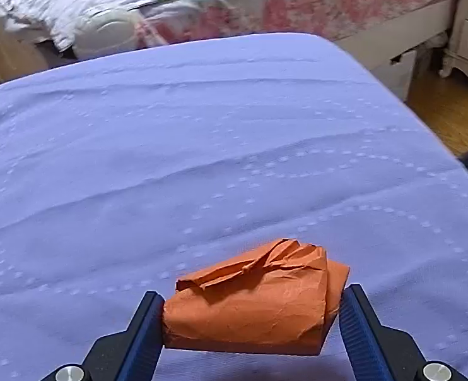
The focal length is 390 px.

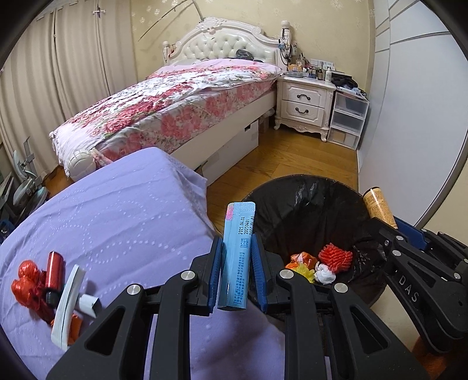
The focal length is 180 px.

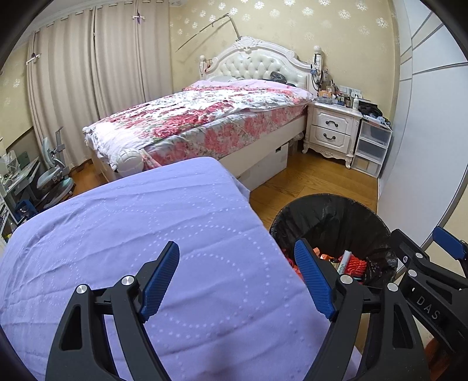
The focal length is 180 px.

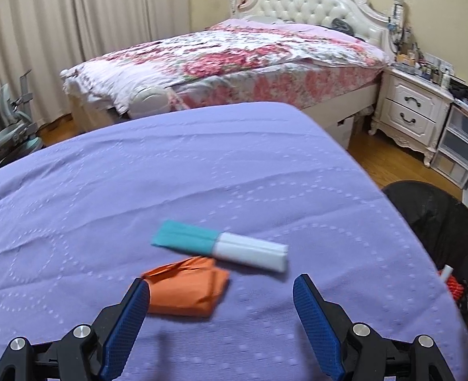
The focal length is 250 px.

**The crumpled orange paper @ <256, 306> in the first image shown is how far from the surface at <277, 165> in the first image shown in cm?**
About 13 centimetres.

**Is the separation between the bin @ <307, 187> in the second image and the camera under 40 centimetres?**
Yes.

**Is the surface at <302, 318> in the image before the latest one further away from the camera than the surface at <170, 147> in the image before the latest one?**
No.

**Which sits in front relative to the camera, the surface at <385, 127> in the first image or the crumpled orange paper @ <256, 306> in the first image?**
The crumpled orange paper @ <256, 306> in the first image.

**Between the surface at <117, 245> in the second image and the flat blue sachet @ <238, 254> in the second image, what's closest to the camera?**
The flat blue sachet @ <238, 254> in the second image.

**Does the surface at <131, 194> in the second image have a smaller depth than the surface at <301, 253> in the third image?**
No.

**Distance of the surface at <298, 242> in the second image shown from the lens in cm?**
About 34 centimetres.

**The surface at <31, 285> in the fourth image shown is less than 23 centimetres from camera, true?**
Yes.

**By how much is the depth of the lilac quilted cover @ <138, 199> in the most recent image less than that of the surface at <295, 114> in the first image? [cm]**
6 centimetres.

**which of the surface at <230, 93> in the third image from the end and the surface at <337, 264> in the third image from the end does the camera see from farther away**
The surface at <230, 93> in the third image from the end.

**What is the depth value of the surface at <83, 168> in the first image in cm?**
About 24 centimetres.

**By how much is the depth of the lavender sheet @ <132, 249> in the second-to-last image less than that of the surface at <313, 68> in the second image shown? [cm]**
113 centimetres.

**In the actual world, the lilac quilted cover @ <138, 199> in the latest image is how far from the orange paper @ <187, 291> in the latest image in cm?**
About 11 centimetres.

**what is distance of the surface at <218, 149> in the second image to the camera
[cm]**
About 108 centimetres.

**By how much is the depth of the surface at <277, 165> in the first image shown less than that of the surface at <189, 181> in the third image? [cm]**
10 centimetres.

